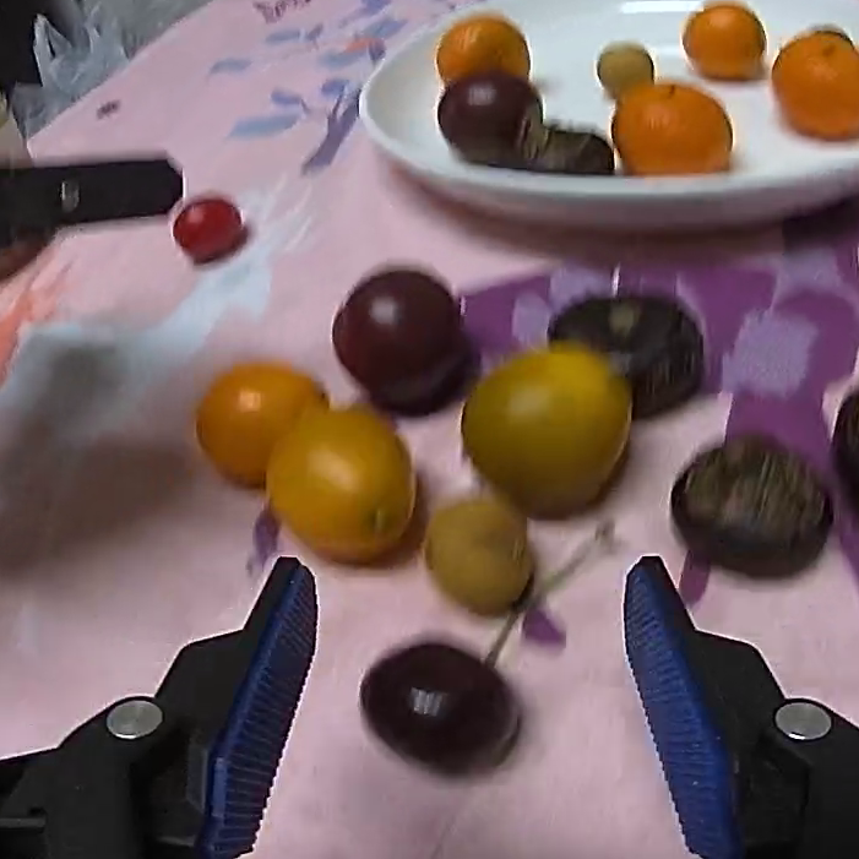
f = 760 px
**In pixel coordinates where y counts downward from the top row, which of the yellow fruit at pixel column 547, row 428 or the dark cherry at pixel column 439, row 706 has the larger y value?**
the dark cherry

**If you index the photo as a matrix with rows counted from the top, does the dark cherry at pixel column 439, row 706 sit in an earlier row than the small tan fruit at pixel column 479, row 553?**
no

